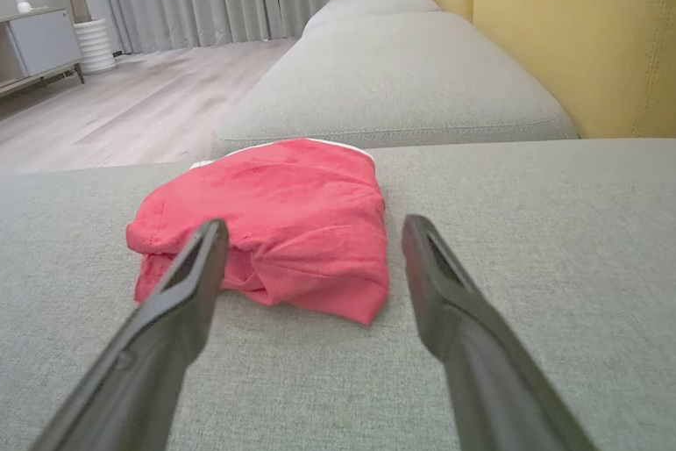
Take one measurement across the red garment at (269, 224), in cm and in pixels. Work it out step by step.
Real size: about 16.4 cm
Opposite edges: (139, 211), (385, 236)
Apparent size = sqrt((385 - 139)^2 + (236 - 211)^2) = 247 px
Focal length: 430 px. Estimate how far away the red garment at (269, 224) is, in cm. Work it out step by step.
Depth = focal length * real size / apparent size = 430 * 16.4 / 247 = 28.6 cm
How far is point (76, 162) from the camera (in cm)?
161.2
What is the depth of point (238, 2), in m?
3.560
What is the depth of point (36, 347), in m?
0.259
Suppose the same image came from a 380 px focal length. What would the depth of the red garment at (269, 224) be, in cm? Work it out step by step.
Depth = focal length * real size / apparent size = 380 * 16.4 / 247 = 25.2 cm
